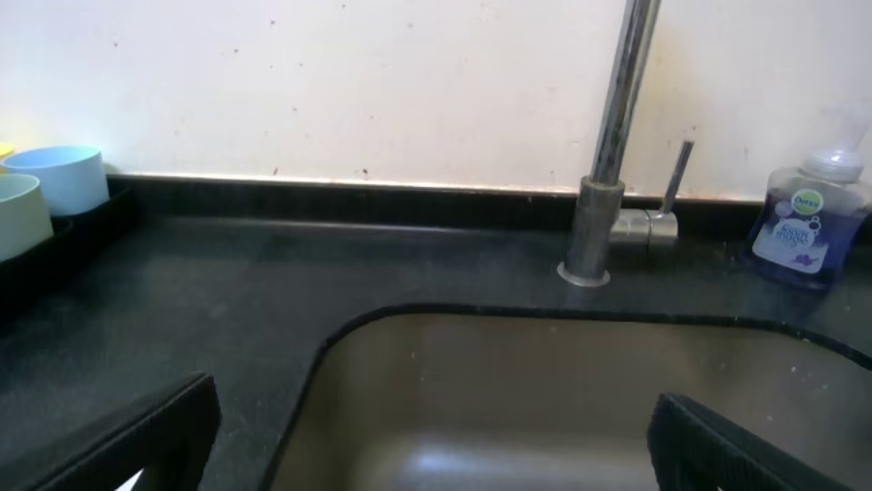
Sliding the white cup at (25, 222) away from the faucet? Push it left or right, as the camera sees it? left
If you stood in front of the camera looking at it, would the white cup be on your right? yes
If this photo were placed immediately to the left of another photo, would the faucet be closer to the join than to this photo's outer edge? yes
